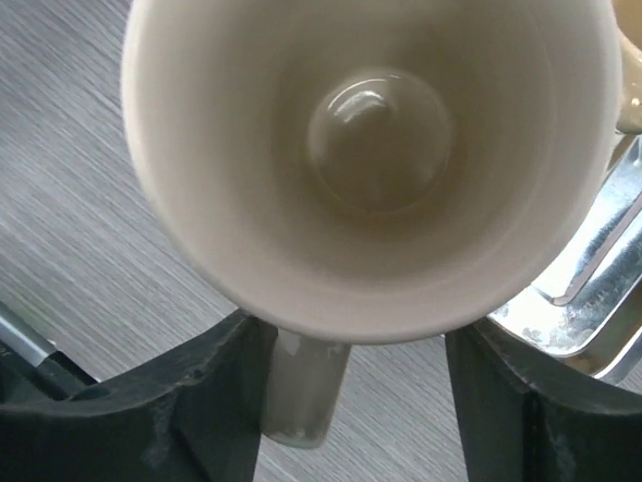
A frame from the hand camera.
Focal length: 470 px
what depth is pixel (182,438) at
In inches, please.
3.0
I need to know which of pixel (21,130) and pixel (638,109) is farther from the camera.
pixel (21,130)
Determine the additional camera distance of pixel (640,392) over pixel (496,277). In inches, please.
5.3
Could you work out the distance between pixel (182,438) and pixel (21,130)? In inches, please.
8.9
